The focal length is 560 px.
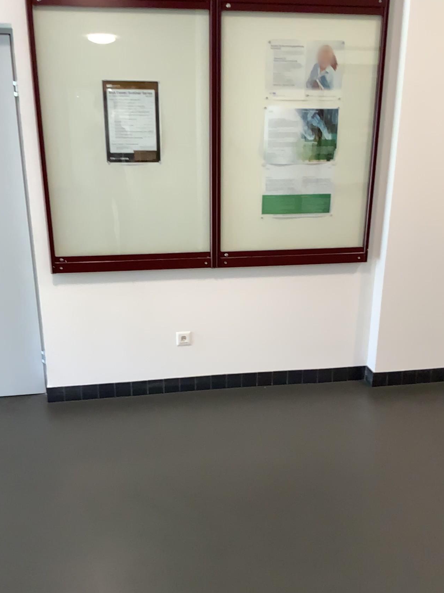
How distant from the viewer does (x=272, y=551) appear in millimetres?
2144

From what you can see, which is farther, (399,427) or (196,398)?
(196,398)

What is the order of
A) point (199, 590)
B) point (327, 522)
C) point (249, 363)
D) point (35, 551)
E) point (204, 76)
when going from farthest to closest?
point (249, 363) > point (204, 76) > point (327, 522) > point (35, 551) > point (199, 590)

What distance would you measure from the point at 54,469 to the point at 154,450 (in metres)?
0.49

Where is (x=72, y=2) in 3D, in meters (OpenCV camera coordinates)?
(-0.72, -1.41, 2.69)

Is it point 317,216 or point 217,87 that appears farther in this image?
point 317,216

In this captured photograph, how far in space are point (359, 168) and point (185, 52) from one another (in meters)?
1.15

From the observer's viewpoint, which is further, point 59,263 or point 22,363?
point 22,363

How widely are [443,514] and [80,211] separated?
2.29 metres

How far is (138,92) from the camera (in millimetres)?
2885

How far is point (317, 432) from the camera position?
118 inches

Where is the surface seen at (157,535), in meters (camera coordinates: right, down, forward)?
(-0.26, 0.95, 2.23)

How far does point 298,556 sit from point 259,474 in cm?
54

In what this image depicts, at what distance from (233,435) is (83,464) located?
79cm

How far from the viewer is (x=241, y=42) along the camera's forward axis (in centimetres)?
290

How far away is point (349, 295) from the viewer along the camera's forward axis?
345cm

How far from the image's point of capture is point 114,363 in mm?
3326

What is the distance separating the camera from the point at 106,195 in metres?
3.02

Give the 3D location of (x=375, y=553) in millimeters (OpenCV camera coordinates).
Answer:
(587, 983, 2139)

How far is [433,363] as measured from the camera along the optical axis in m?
3.57

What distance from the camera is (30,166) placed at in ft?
9.68

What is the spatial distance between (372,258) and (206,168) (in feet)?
3.72

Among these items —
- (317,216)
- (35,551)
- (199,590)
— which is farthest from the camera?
(317,216)
